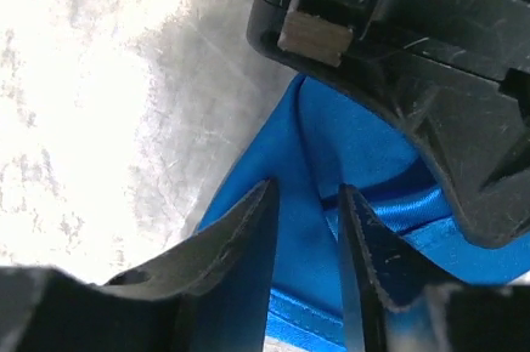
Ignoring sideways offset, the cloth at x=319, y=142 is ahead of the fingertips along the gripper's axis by 1.5 centimeters.
